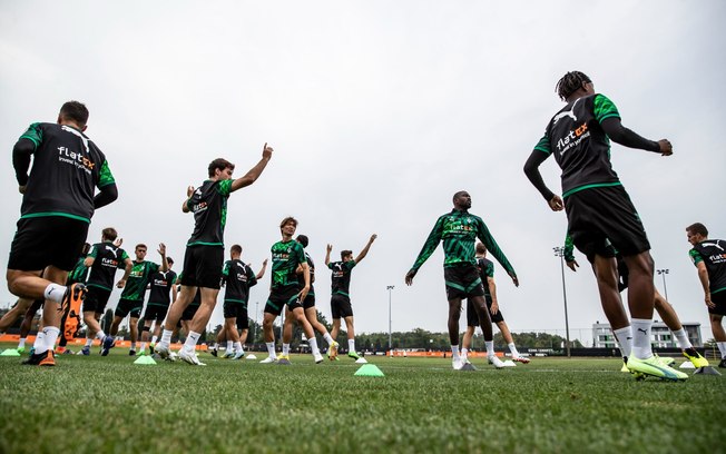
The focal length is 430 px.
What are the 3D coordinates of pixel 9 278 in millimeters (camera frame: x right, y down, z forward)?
(-3394, 497, 4121)

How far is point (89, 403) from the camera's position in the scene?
2.00 metres

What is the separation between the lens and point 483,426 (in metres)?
1.64

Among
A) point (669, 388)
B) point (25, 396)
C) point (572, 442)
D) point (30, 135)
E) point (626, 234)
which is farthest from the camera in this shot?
point (30, 135)

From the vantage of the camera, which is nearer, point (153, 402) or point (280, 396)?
point (153, 402)

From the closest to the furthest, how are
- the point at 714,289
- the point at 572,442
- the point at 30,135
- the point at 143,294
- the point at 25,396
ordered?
the point at 572,442 < the point at 25,396 < the point at 30,135 < the point at 714,289 < the point at 143,294

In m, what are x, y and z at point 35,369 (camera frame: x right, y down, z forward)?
(-3.05, 1.33, 3.99)

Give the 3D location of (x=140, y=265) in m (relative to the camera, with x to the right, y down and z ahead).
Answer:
(-5.98, 1.03, 11.56)

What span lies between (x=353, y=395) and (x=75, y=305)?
3.29 metres

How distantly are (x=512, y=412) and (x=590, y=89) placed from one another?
149 inches

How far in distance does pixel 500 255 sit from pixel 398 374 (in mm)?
3335

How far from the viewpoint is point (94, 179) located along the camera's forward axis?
4.91 m

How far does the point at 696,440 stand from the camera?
52.5 inches

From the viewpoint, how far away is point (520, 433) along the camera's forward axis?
1.50m

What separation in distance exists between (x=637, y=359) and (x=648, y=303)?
0.54 meters

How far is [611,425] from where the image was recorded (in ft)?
5.34

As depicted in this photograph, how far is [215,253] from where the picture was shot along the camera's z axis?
246 inches

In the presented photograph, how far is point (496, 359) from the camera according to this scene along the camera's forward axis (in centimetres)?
766

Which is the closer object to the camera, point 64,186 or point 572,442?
point 572,442

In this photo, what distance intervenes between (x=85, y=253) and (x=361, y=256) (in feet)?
23.3

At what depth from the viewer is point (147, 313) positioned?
1199cm

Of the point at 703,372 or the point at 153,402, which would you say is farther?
the point at 703,372

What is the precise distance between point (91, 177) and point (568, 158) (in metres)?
5.11
